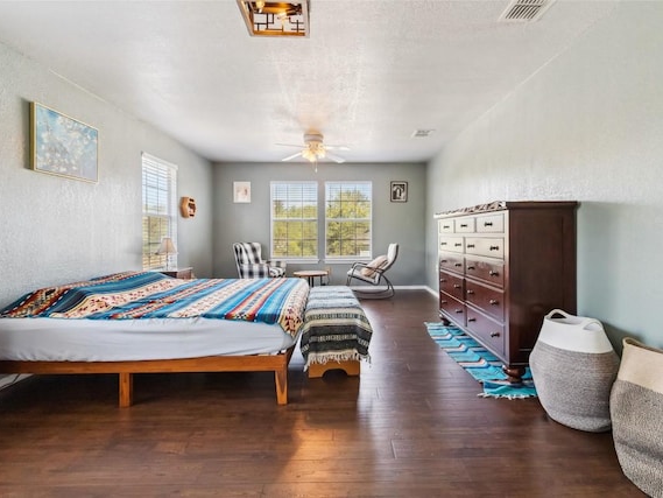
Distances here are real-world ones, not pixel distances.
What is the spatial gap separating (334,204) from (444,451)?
5.59 metres

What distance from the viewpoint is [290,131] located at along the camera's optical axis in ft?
15.4

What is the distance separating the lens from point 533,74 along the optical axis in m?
2.97

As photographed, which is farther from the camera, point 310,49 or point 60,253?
point 60,253

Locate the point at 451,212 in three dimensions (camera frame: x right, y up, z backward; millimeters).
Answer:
(1231, 370, -3606)

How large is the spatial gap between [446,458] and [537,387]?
31.9 inches

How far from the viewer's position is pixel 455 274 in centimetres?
353

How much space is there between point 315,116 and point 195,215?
9.89ft

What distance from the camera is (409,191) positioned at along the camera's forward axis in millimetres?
6918

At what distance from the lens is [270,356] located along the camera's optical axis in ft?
7.52

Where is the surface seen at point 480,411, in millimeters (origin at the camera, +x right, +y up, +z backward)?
(900, -974, -2116)

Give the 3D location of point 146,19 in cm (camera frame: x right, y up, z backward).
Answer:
(-115, 144, -229)

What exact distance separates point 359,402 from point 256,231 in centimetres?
517

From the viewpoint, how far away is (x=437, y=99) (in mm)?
3600

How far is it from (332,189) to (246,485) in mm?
5851

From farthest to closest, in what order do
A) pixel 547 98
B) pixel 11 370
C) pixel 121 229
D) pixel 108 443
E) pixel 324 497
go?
pixel 121 229 → pixel 547 98 → pixel 11 370 → pixel 108 443 → pixel 324 497

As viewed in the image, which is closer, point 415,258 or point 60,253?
point 60,253

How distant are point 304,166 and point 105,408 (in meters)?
5.34

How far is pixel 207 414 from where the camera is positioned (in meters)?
2.17

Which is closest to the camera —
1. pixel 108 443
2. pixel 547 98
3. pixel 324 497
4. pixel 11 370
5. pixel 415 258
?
pixel 324 497

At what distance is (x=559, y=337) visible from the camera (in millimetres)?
1974

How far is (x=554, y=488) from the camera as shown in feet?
4.81

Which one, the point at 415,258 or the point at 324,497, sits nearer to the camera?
the point at 324,497
